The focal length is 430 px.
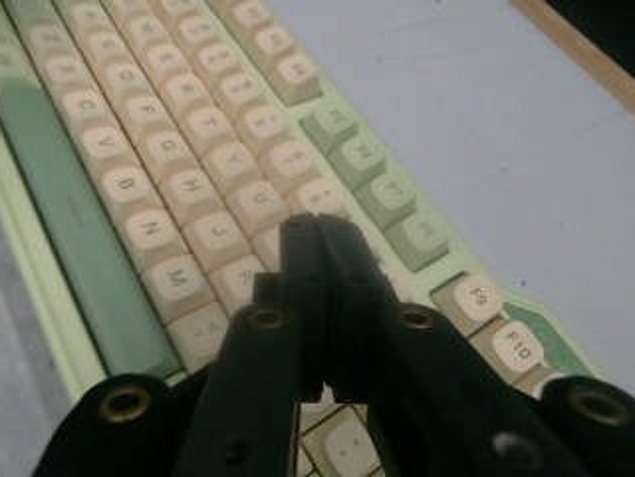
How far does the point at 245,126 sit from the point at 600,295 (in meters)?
0.191

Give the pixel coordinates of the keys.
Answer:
(159,128)

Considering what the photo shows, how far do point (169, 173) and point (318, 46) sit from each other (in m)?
0.153

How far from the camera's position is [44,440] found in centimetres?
12.0

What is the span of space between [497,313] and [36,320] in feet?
0.499

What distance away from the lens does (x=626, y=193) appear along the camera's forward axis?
275 millimetres

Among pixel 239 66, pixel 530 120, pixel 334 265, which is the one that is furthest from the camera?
pixel 530 120

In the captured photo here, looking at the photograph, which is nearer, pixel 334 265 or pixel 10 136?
pixel 334 265

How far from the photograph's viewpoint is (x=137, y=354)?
11.4 cm

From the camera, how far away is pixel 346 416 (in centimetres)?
11.4

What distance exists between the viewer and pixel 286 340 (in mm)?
68

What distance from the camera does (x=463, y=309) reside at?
147 mm

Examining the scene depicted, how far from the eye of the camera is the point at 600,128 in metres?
0.306

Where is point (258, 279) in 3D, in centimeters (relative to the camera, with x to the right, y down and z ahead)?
(-1.3, 0.9, 9.2)

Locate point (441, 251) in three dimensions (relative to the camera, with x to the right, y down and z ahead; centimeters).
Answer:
(4.4, 0.5, 16.0)

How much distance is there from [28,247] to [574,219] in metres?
0.260

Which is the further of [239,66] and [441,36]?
[441,36]

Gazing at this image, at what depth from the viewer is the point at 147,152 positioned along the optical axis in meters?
0.147
